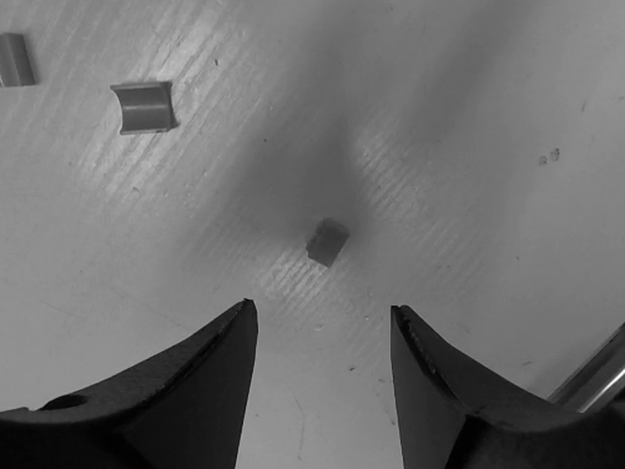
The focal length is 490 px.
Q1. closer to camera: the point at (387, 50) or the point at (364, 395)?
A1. The point at (387, 50)

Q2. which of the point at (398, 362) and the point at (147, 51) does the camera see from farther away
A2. The point at (147, 51)

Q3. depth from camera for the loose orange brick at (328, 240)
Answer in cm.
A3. 18.5 cm

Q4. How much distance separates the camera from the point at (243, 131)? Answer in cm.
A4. 17.6 cm

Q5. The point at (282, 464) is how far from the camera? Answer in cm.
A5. 22.8 cm

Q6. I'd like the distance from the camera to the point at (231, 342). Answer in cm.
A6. 11.6 cm

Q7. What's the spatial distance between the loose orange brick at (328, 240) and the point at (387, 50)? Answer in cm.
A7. 7.1 cm

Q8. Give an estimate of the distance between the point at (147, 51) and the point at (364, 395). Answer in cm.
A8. 16.2 cm

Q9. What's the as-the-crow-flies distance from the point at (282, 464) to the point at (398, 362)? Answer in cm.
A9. 13.2 cm

